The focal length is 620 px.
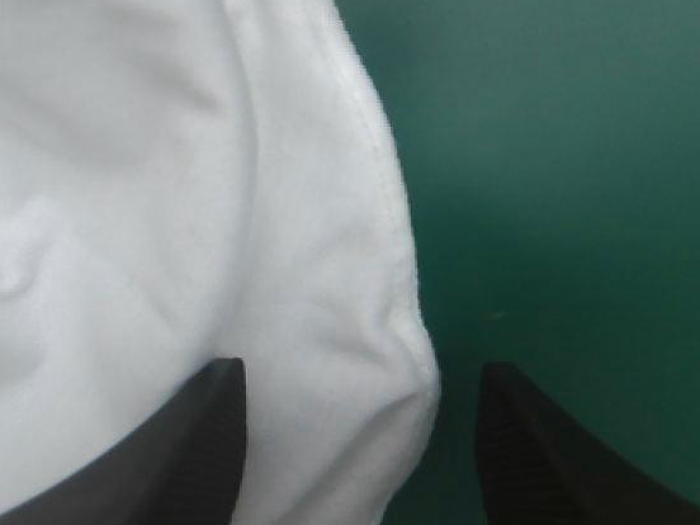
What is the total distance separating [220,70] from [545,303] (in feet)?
0.266

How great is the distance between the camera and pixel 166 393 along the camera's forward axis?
0.128 metres

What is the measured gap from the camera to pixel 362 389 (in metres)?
0.121

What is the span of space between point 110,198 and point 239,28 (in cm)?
4.2

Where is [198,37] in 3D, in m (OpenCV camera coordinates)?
(-0.027, -0.041, 0.113)

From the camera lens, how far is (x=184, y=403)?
0.099 meters

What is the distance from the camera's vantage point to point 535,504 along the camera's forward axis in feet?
0.298

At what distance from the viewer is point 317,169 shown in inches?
4.62

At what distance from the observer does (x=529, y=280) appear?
131mm

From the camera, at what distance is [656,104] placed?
0.120 meters

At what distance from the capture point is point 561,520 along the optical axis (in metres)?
0.080

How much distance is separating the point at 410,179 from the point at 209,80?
0.043 metres

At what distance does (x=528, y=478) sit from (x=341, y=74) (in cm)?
7.4

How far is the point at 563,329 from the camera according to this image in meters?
0.135

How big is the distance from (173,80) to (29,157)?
0.033 meters

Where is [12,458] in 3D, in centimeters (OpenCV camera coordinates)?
(-7.0, 4.1, 13.3)

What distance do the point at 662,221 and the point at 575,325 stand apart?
0.091ft

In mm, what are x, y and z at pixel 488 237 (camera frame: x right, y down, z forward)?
(29, -5, 128)
